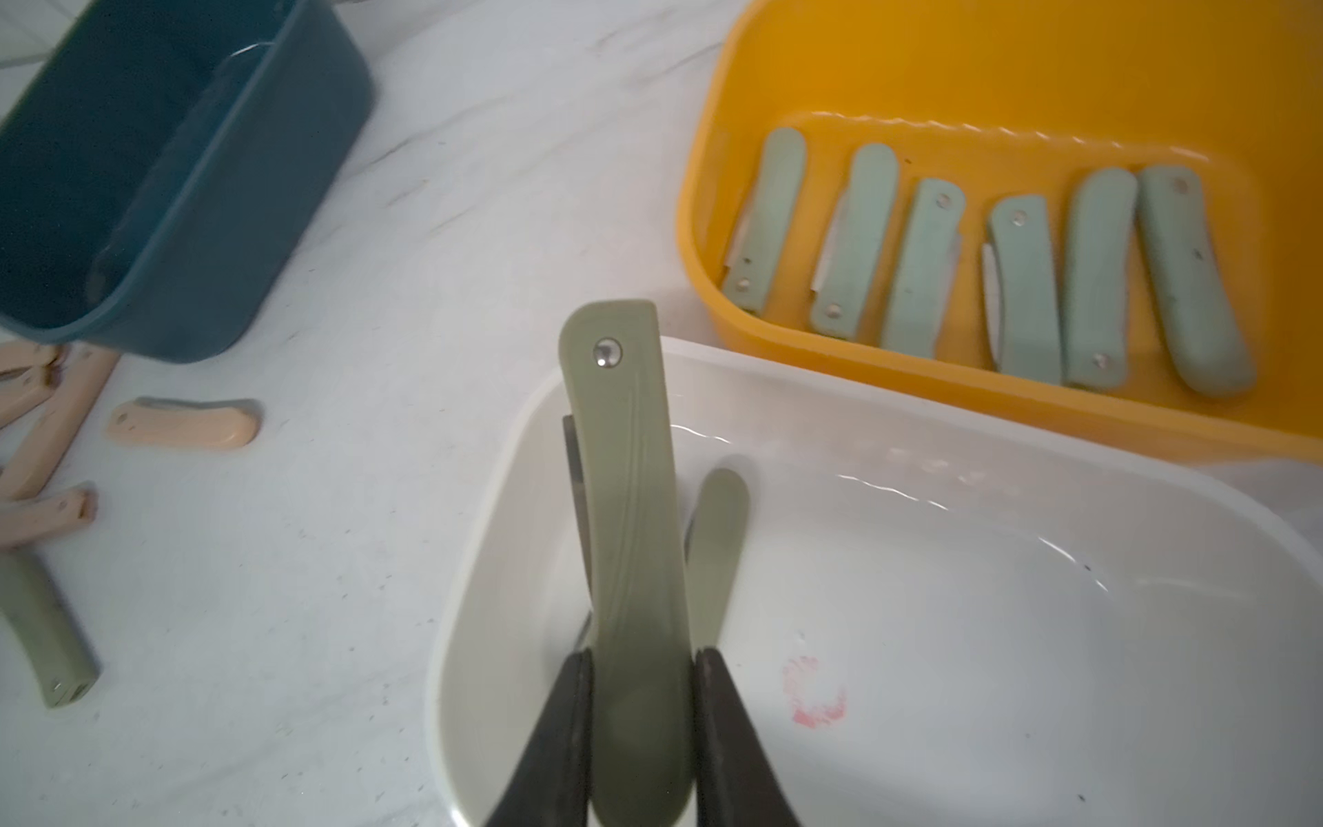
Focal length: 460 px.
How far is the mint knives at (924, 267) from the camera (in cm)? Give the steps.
Physical span ~ 2.6 cm
Endpoints: (898, 261), (954, 274)
Span in pixels = sqrt((954 - 898)**2 + (274 - 261)**2) = 57 px
Distance = focal length * physical span / span in pixels = 460 * 2.6 / 57 = 21.0 cm
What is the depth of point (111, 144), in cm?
30.0
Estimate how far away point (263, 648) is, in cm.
23.1
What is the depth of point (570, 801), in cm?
6.3
